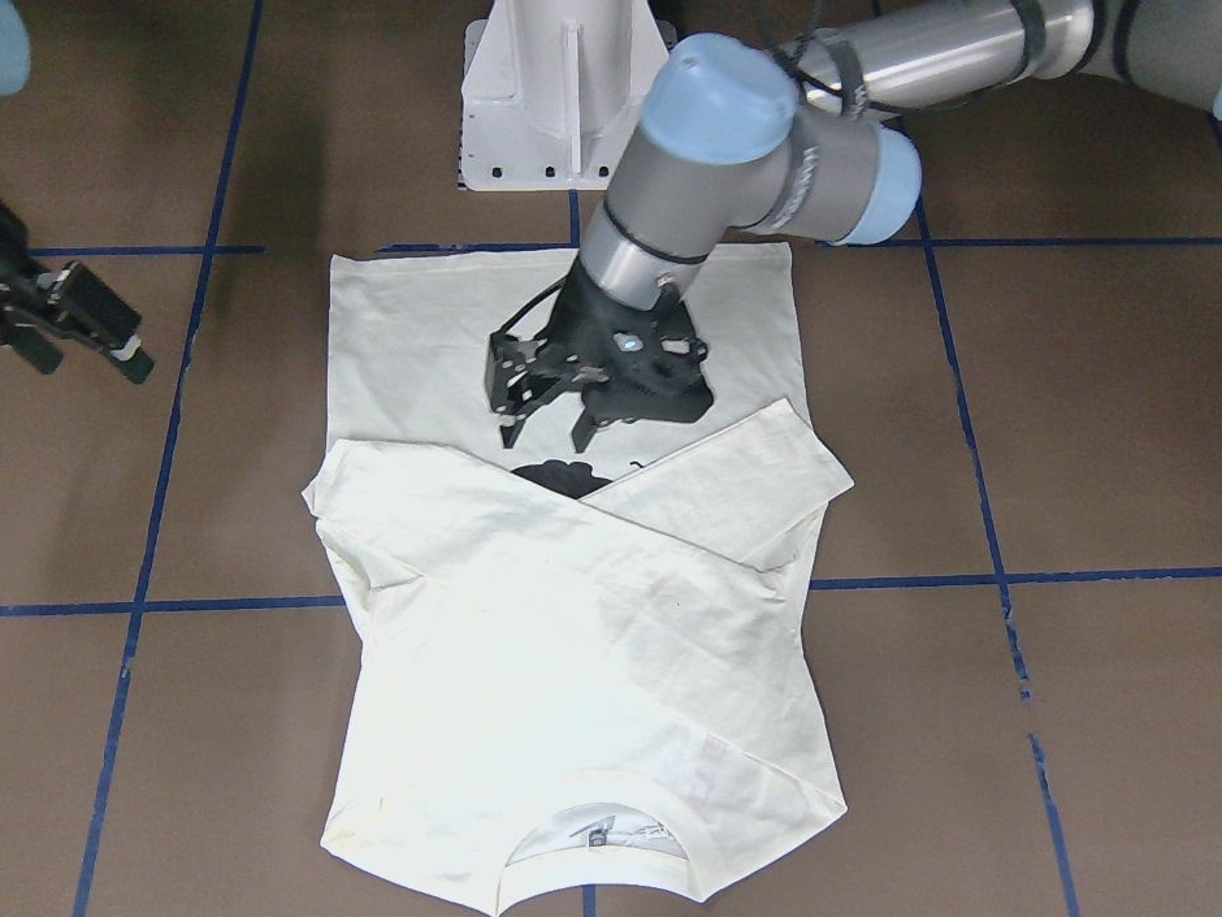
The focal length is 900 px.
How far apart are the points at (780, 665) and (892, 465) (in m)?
0.245
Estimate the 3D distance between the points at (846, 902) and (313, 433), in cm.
64.5
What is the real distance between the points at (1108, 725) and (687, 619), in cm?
38.8
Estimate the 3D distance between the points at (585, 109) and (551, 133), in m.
0.072
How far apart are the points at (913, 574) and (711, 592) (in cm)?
19.6
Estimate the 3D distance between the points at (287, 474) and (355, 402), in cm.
9.5
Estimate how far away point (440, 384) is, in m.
0.911
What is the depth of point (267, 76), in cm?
107.9
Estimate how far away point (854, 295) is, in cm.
98.8
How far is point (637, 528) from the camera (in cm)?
85.3
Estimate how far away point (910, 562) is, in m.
0.858
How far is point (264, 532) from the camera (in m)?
0.846
